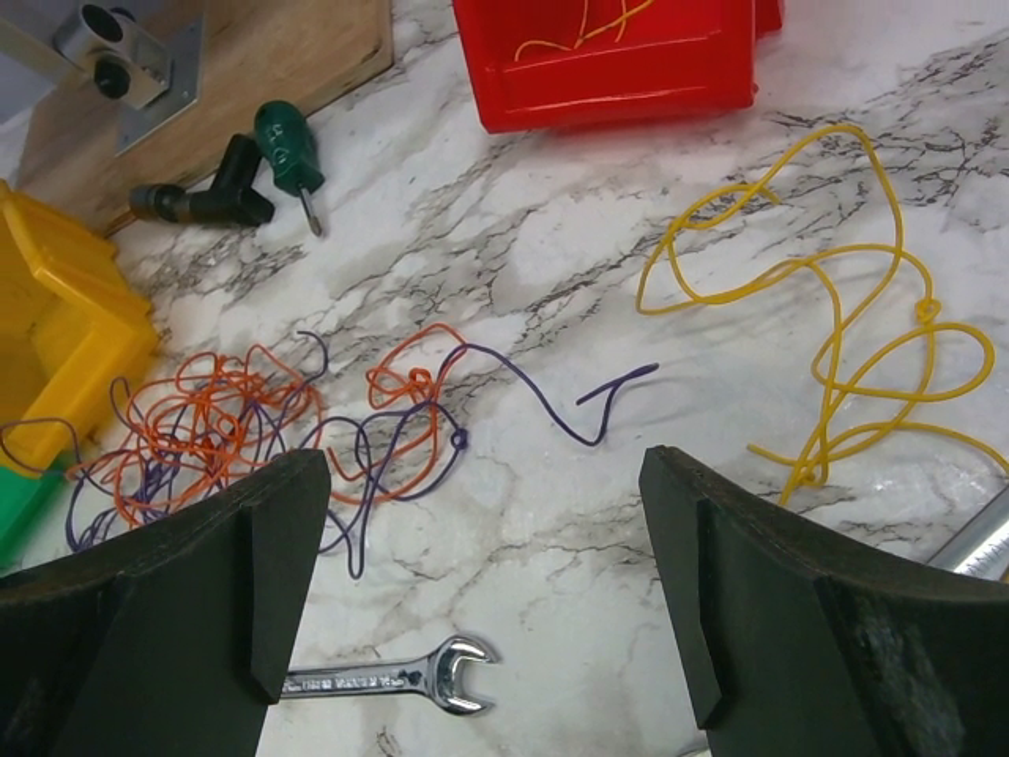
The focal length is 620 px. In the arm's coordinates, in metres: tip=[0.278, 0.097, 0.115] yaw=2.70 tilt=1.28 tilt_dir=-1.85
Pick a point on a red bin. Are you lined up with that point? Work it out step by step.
Red bin: pixel (681, 59)
Going straight down, the gripper lands at: (624, 519)
Offset right in the image ≈ 0.052 m
Offset up in the image ≈ 0.159 m
Image right, in the arm's axes = (cos(yaw), sin(yaw)) = (cos(2.70), sin(2.70)) = (-0.904, 0.427)
Image up, in the arm's axes = (-sin(yaw), cos(yaw)) = (-0.427, -0.904)
Move = offset right * image right + offset up * image up = 0.052 * (-0.904, 0.427) + 0.159 * (-0.427, -0.904) = (-0.115, -0.122) m
Target = tip + move = (0.278, 0.097) + (-0.115, -0.122) = (0.163, -0.025) m
Distance to move = sqrt((-0.115)^2 + (-0.122)^2) = 0.168 m
Lined up (within 0.02 m)? 0.168 >= 0.02, so no
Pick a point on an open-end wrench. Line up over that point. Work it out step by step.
Open-end wrench: pixel (432, 677)
Going straight down, the gripper lands at: (624, 519)
Offset right in the image ≈ -0.084 m
Offset up in the image ≈ -0.056 m
Image right, in the arm's axes = (cos(yaw), sin(yaw)) = (cos(2.70), sin(2.70)) = (-0.904, 0.427)
Image up, in the arm's axes = (-sin(yaw), cos(yaw)) = (-0.427, -0.904)
Move = offset right * image right + offset up * image up = -0.084 * (-0.904, 0.427) + (-0.056) * (-0.427, -0.904) = (0.100, 0.015) m
Target = tip + move = (0.278, 0.097) + (0.100, 0.015) = (0.378, 0.112) m
Distance to move = sqrt(0.100^2 + 0.015^2) = 0.101 m
Lined up before moving (within 0.02 m)? 0.101 >= 0.02, so no
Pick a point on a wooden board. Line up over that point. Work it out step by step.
Wooden board: pixel (300, 51)
Going straight down, the gripper lands at: (624, 519)
Offset right in the image ≈ -0.190 m
Offset up in the image ≈ 0.323 m
Image right, in the arm's axes = (cos(yaw), sin(yaw)) = (cos(2.70), sin(2.70)) = (-0.904, 0.427)
Image up, in the arm's axes = (-sin(yaw), cos(yaw)) = (-0.427, -0.904)
Move = offset right * image right + offset up * image up = -0.190 * (-0.904, 0.427) + 0.323 * (-0.427, -0.904) = (0.034, -0.373) m
Target = tip + move = (0.278, 0.097) + (0.034, -0.373) = (0.312, -0.276) m
Distance to move = sqrt(0.034^2 + (-0.373)^2) = 0.375 m
Lined up before moving (within 0.02 m)? 0.375 >= 0.02, so no
